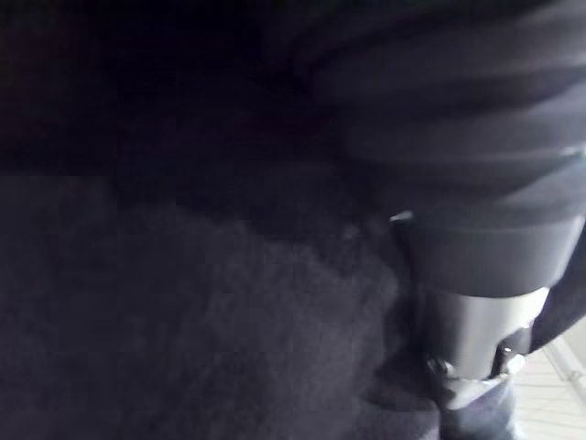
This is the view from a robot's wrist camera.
Question: For this image, determine the depth of pixel [396, 301]. No need to be exact.
Answer: around 93 millimeters

Question: depth from camera for pixel [477, 382]
No need to be exact.
Answer: around 81 millimeters

Question: what depth is pixel [416, 228] at
No need to be exact.
Answer: around 71 millimeters

Question: Quick check: how far is pixel [477, 382] from pixel [346, 125]? No need to be exact.
Answer: around 83 millimeters

Question: What is the depth value of pixel [346, 125]? No need to be exact.
Answer: around 67 millimeters

